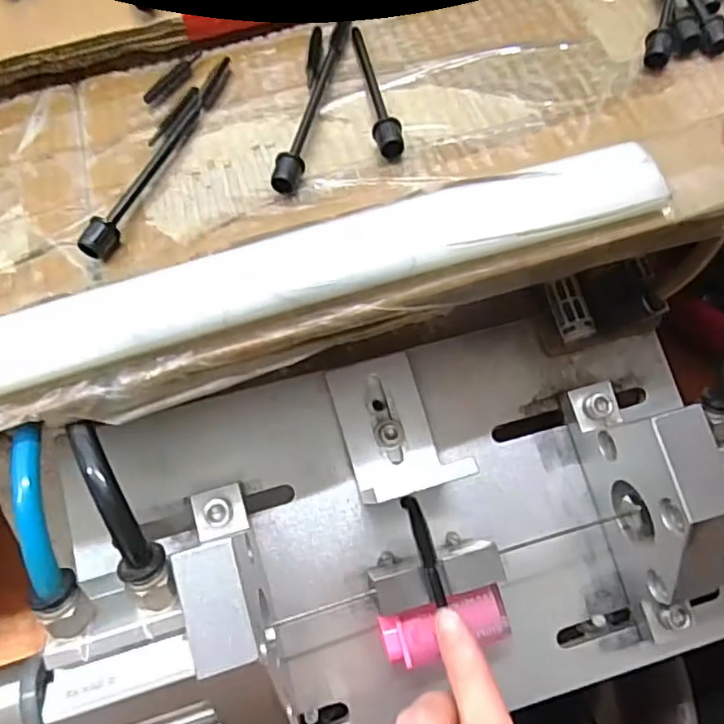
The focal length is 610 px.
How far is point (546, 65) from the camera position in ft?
0.802

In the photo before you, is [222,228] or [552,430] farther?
[552,430]

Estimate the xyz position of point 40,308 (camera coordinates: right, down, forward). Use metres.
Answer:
(-0.102, -0.017, 0.192)

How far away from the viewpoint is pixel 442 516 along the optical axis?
10.38 inches

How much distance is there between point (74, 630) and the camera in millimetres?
188

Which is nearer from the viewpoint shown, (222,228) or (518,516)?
(222,228)

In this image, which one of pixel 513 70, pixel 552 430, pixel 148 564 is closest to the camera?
pixel 148 564

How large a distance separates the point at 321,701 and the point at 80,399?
15.3 cm

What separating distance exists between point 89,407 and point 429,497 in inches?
5.61

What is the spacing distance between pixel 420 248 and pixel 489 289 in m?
0.030

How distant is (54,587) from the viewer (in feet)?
0.607

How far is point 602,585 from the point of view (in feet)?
0.862

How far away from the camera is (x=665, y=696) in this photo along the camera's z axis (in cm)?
42.4

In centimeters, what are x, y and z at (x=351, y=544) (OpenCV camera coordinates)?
(-0.5, 7.8, 25.8)

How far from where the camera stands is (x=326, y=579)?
0.254 metres

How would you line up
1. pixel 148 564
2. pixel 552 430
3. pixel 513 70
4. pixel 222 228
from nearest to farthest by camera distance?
pixel 148 564, pixel 222 228, pixel 513 70, pixel 552 430

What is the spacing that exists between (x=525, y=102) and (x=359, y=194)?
0.077 meters

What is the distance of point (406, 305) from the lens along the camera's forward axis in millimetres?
200

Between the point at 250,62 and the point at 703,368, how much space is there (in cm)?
28.0

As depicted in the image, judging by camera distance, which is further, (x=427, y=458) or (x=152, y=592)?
(x=427, y=458)

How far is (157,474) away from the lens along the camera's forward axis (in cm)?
25.9

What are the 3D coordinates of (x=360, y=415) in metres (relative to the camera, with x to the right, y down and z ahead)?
(-0.001, 0.023, 0.266)

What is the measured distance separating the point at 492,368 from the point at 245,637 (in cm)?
15.7
